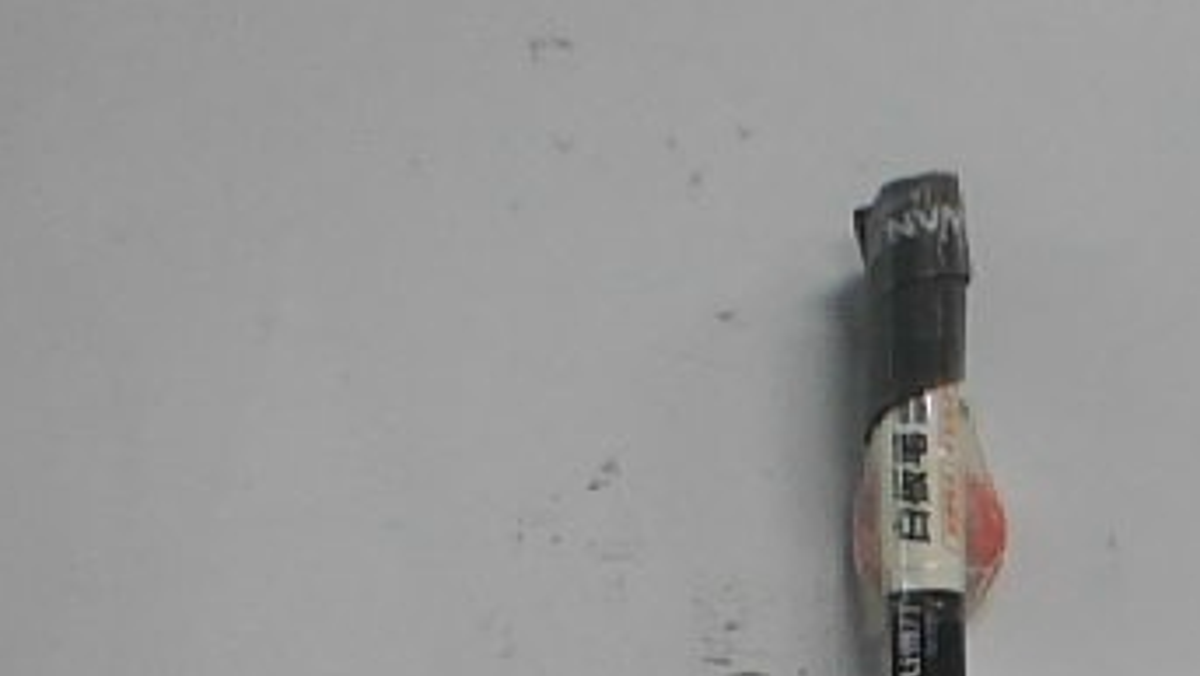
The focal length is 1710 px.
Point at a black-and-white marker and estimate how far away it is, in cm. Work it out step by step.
Pixel: (918, 520)
Opposite edges: (875, 548), (962, 544)
Apparent span = √((962 - 875)² + (548 - 544)²) = 87 px
True span ≈ 1.6 cm
Depth = focal length · true span / apparent span = 1710 · 1.6 / 87 = 31.4 cm
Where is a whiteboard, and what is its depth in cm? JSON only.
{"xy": [71, 348], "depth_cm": 35.3}
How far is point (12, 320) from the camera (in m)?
0.35
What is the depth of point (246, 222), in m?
0.36
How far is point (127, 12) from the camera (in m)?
0.36
